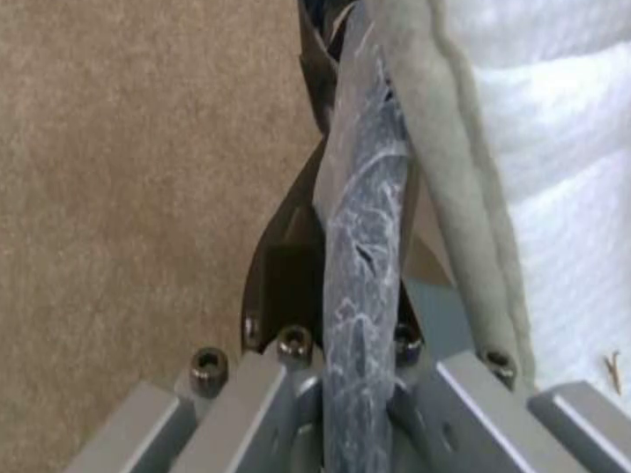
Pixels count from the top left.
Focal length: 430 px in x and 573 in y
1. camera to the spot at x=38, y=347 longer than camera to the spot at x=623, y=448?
yep
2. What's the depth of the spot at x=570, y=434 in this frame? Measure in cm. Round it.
8 centimeters from the camera.
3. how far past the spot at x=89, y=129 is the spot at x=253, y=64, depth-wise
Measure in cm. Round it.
Approximately 8 centimeters.
